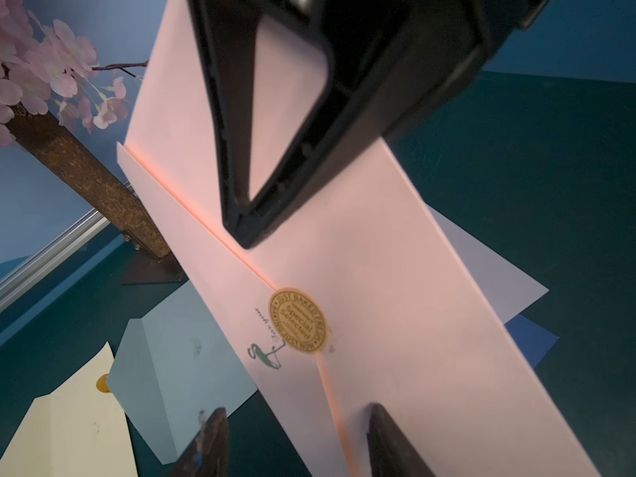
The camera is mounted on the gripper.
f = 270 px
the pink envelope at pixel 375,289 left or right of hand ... Right.
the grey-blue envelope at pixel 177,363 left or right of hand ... Left.
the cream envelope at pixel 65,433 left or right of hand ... Left.
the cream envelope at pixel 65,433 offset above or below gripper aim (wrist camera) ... Down: 26.4 centimetres.
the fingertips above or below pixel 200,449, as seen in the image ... Above.
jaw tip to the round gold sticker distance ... 3.0 centimetres.
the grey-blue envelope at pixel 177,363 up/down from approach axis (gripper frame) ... Down: 18.6 centimetres.
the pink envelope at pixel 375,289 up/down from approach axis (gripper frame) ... Up: 4.3 centimetres.
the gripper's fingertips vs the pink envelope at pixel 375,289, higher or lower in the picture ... Lower.
